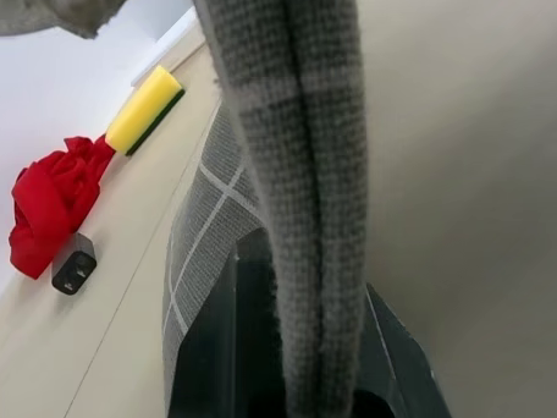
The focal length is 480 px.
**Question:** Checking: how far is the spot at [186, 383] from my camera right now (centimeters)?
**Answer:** 6.1 cm

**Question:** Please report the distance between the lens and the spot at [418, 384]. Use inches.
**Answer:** 2.4 in

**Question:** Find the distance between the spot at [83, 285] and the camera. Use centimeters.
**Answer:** 39.8 cm

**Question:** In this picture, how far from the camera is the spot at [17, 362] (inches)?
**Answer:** 16.7 in

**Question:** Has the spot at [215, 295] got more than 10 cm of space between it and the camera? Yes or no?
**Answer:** no

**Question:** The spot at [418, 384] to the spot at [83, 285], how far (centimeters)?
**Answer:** 38.6 cm

